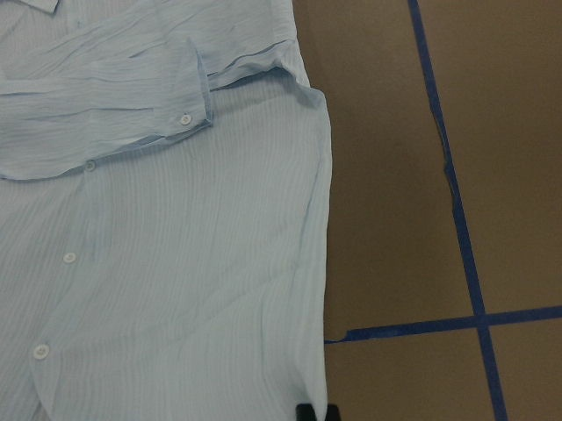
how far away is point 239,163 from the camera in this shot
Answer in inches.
The depth is 16.0 in.
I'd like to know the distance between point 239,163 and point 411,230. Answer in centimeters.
Around 18.0 cm, point to point.
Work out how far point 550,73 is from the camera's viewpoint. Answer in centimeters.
Close to 39.0 cm.
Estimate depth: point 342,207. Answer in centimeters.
Depth: 40.0 cm.
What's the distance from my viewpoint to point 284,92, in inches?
Approximately 17.1 in.
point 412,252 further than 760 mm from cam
No
